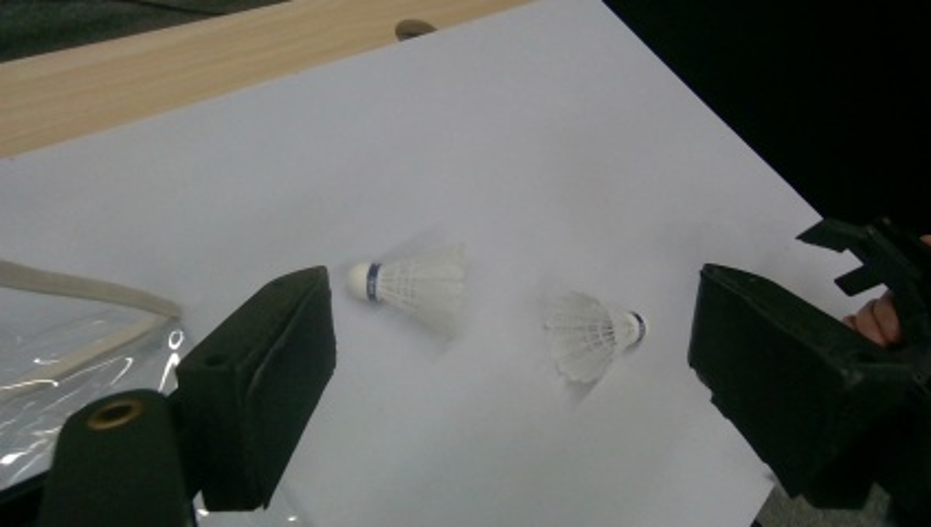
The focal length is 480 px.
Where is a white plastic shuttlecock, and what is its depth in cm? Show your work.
Pixel: (593, 328)
Edge pixels: (574, 381), (602, 305)
Apparent size = sqrt((602 - 574)^2 + (381 - 305)^2) = 81 px
True size ≈ 6.1 cm
Distance from the camera = focal length * true size / apparent size = 480 * 6.1 / 81 = 36.1 cm
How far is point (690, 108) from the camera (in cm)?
54.4
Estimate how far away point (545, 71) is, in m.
0.500
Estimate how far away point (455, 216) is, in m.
0.388
